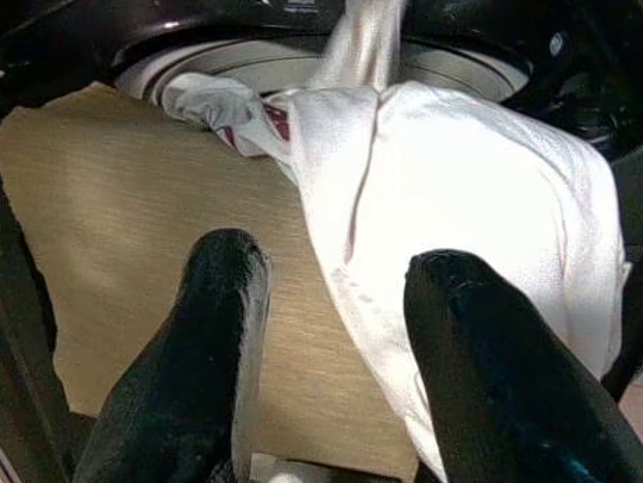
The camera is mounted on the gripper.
how far away is the point at <547, 20> from the camera in this shot
In cm, please.
Answer:
50.9
how far away is the point at <262, 191> from the camera in this shot
In cm, please.
Answer:
33.8
how far away is the point at <348, 158> from the camera in this shot
In cm, please.
Answer:
31.2
how far away is the point at <44, 441> from the camera in this shot
In cm, please.
Answer:
60.9
how far away is the point at <270, 174> from the camera in this shot
In cm, please.
Answer:
33.2
how far away is the point at <607, 101> from the camera in this shot
In cm, please.
Answer:
35.8
